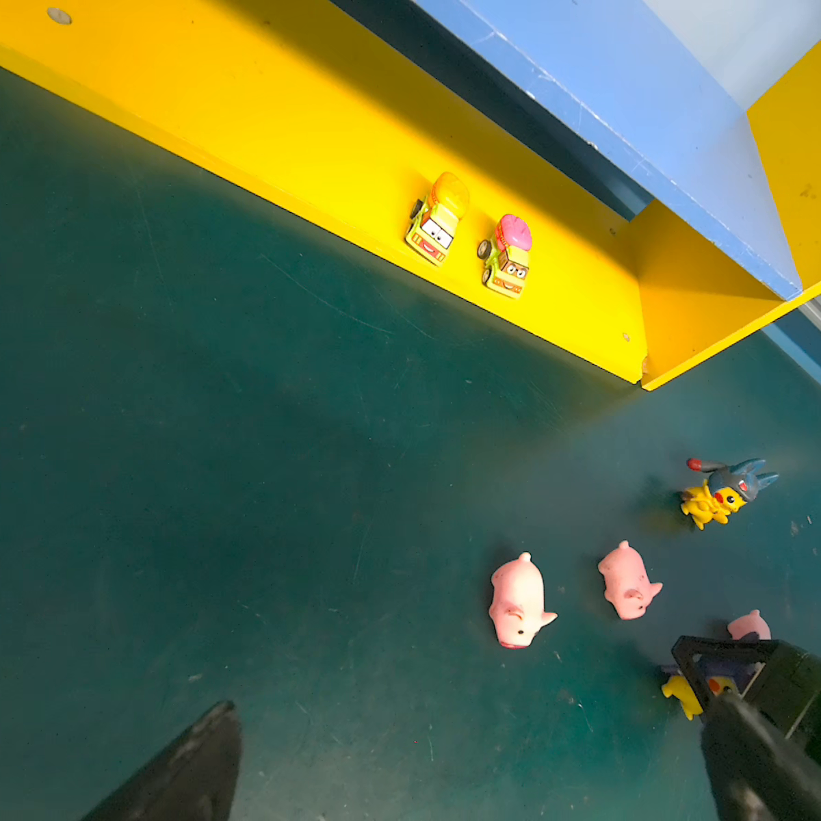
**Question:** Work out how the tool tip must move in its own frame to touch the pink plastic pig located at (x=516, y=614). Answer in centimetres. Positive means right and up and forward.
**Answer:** 2.3, -10.5, 12.6

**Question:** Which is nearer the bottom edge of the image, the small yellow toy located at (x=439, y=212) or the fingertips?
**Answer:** The fingertips

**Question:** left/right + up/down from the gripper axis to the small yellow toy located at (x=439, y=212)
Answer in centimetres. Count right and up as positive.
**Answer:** -2.2, 8.0

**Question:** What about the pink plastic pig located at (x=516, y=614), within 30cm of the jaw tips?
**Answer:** Yes

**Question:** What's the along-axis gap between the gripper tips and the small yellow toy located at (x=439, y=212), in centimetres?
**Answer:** 26.6

